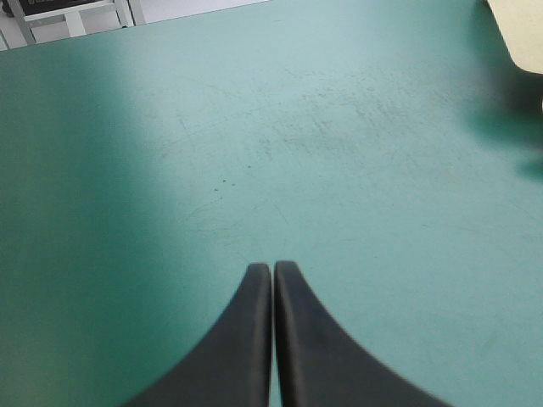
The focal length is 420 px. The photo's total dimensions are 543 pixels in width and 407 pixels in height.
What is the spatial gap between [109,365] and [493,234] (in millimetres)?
287

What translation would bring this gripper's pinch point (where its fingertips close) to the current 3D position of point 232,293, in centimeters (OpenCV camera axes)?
(-2.7, 4.8, 18.0)

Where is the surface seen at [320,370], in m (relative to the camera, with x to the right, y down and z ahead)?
(0.008, 0.030, 0.067)

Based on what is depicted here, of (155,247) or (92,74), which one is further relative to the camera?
(92,74)

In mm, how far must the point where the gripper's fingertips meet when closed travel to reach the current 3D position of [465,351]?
196

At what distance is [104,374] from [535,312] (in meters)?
0.277

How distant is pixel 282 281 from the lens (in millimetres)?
102

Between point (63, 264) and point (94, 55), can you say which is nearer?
point (63, 264)

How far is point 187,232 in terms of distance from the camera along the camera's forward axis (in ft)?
1.132

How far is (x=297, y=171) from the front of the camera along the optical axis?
1.281 feet

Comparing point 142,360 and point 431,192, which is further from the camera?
point 431,192

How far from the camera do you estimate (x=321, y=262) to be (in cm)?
31.3

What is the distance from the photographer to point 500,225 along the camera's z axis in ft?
1.074

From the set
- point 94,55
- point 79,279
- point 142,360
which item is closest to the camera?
point 142,360

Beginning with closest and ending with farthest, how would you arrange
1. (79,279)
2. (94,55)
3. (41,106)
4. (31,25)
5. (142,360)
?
1. (142,360)
2. (79,279)
3. (41,106)
4. (94,55)
5. (31,25)

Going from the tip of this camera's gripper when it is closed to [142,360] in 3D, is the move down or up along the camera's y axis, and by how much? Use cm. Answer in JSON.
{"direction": "down", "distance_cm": 8.2}

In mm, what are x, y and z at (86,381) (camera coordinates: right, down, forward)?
(-113, 123, 262)

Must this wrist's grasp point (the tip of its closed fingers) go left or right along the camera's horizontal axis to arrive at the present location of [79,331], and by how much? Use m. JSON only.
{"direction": "left", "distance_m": 0.130}

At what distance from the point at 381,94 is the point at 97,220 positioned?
325 mm

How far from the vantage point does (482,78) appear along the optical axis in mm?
487

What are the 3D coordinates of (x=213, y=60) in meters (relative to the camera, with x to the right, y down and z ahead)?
(-0.074, -0.164, 0.565)

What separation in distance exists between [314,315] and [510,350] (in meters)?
0.231

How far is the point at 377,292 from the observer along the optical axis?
292 mm

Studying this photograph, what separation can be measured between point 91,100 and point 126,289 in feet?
0.955

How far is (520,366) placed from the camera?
25.0cm

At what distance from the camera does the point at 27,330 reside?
29.1 centimetres

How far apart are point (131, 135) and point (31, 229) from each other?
0.459 feet
